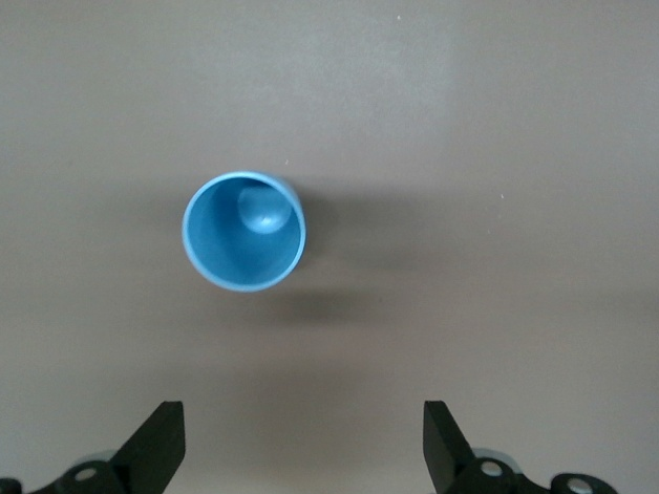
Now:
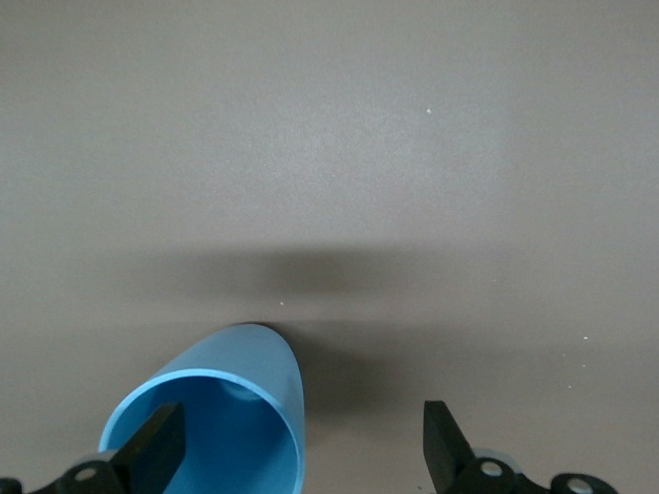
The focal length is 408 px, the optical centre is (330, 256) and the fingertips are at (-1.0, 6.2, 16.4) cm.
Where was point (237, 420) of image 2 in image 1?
[255, 243]
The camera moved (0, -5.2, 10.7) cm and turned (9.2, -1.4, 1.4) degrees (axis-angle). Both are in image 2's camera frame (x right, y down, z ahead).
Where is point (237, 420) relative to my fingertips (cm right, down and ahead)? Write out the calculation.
Same point in image 1: (255, 243)
Lens distortion: small
With the camera's turn undone = (255, 243) rotated by (-9.2, 1.4, -1.4) degrees = (265, 310)
Disparity in y = 310 − 420 = -110 px
Pixels from centre = 310 − 256 = 54 px
Depth = (focal length × move down − pixels from centre × move ahead) / disparity = (408 × (-5.2) − 54 × 10.7) / (-110) = (-2121.6 − 577.8) / (-110) = -2699.4 / (-110) = 24.5 cm
Right of the camera = (x − centre x) × depth / focal length = (237 − 330) × 24.5 / 408 = -5.6 cm
Down from the camera = (y − centre y) × depth / focal length = (420 − 256) × 24.5 / 408 = 9.8 cm
From the fingertips = (right, down, depth) − fingertips = (-5.6, 9.8, 24.5) − (-1.0, 6.2, 16.4) = (-4.6, 3.6, 8.1) cm
Between the fingers? no
